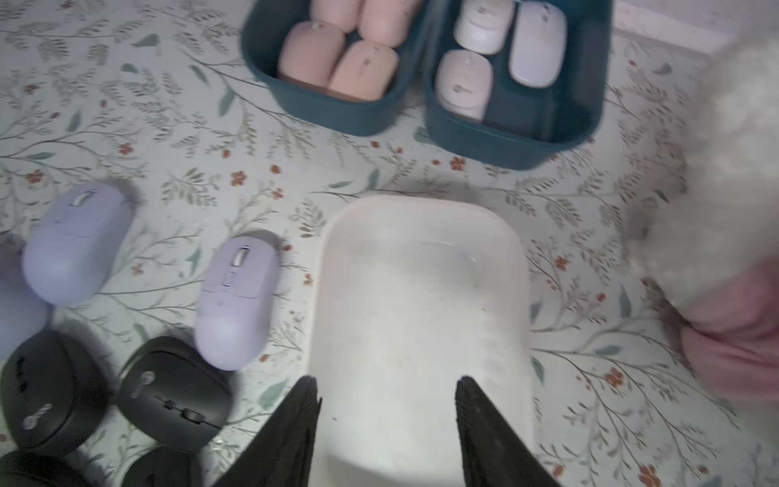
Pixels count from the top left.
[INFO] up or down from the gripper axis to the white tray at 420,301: Down.
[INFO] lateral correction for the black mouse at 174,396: Left.
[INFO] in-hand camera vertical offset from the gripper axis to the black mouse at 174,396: Down by 113 mm.
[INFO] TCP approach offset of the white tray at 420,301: 150 mm.
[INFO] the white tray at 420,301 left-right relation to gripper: Right.
